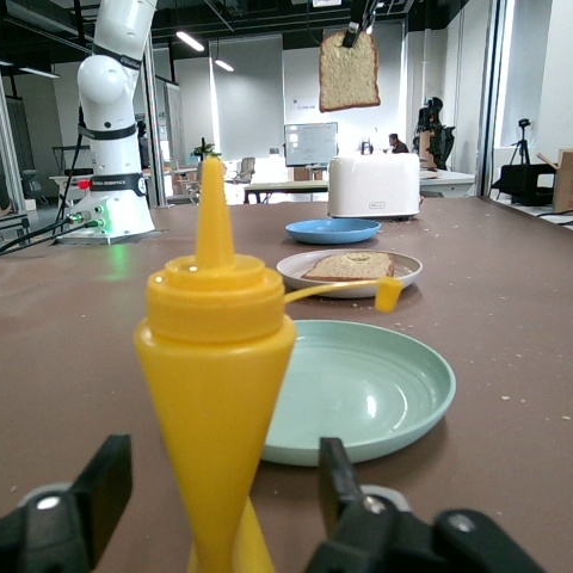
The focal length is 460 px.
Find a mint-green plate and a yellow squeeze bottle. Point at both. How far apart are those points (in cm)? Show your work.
Mint-green plate: pixel (368, 387), depth: about 34.8 cm
Yellow squeeze bottle: pixel (214, 340), depth: about 11.3 cm
Difference in the image plane: about 11.2 cm
Depth difference = 34.8 - 11.3 = 23.5 cm
Straight-line distance = sqrt(difference in the image plane^2 + depth difference^2) = sqrt(11.2^2 + 23.5^2) = 26.0 cm
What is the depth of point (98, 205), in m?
1.074
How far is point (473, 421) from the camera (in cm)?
30.9
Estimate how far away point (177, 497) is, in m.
0.253
